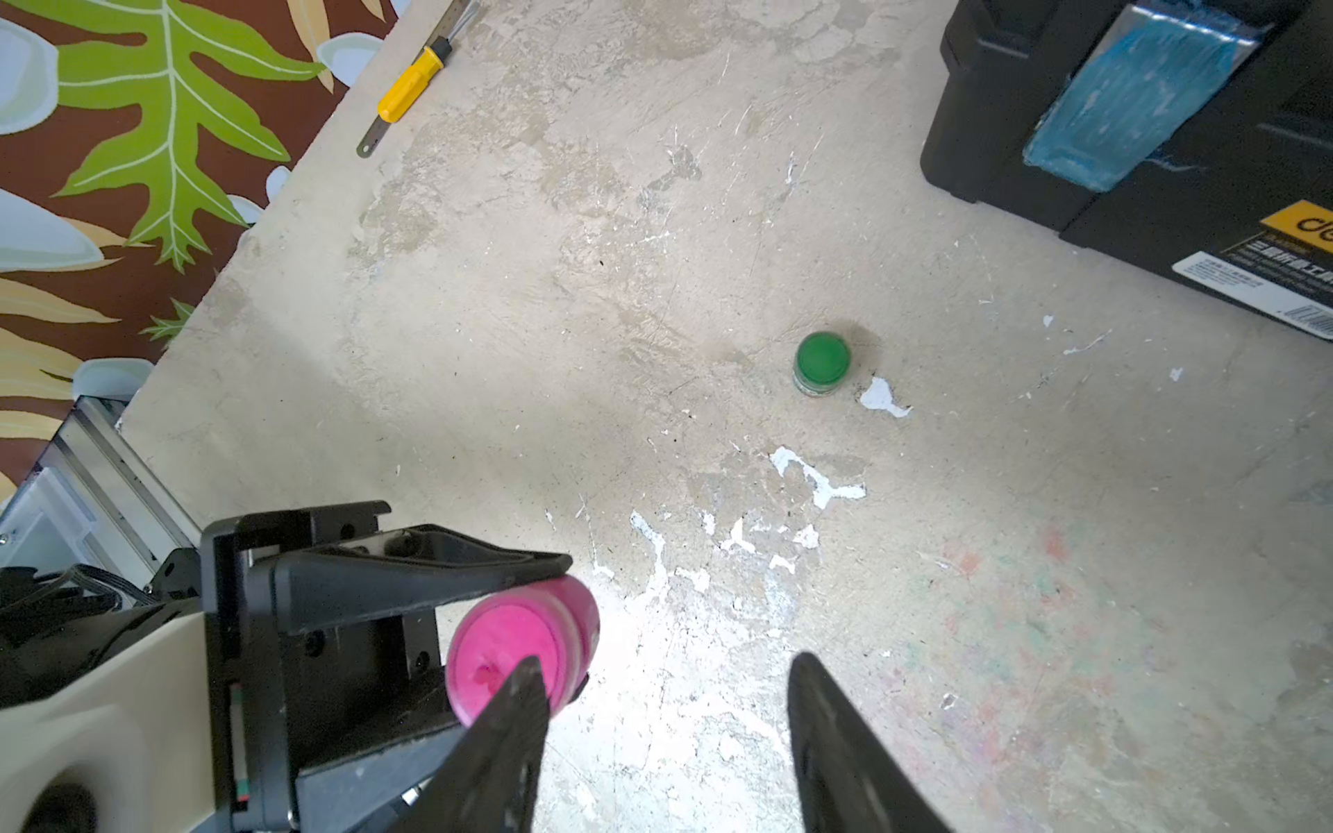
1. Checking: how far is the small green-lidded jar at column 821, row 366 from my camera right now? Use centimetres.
28.4 cm.
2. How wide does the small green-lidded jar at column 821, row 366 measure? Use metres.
I'd say 0.033 m.
